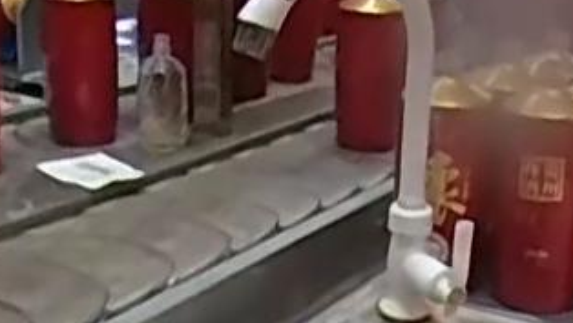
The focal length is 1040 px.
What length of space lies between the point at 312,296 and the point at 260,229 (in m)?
0.089

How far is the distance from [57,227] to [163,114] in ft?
0.770

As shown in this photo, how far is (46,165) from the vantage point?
3.425 ft

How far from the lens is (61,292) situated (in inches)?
31.28

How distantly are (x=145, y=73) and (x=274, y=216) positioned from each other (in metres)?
0.252

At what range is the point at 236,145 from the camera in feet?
3.850

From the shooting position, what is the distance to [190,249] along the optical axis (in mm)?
880

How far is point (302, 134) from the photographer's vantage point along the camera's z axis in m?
1.203

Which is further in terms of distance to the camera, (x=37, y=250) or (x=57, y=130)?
(x=57, y=130)

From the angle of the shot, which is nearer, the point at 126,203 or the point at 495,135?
the point at 495,135

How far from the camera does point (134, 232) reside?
35.82 inches

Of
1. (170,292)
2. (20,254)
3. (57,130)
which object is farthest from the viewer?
(57,130)

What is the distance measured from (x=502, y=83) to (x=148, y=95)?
393 millimetres

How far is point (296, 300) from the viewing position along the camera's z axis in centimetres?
84.3

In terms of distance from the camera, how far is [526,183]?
0.804 metres

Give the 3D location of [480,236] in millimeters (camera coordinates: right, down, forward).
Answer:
(158, 61, 835)

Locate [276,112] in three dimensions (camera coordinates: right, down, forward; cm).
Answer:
(-1.2, -6.3, 133.1)

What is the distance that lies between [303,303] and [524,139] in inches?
8.83

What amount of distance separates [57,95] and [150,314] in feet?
1.705

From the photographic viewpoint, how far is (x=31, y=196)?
0.959 metres

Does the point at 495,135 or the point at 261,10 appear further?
the point at 495,135

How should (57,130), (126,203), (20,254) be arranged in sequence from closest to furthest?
(20,254)
(126,203)
(57,130)

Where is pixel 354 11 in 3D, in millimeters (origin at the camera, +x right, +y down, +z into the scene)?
(76, -165, 1143)
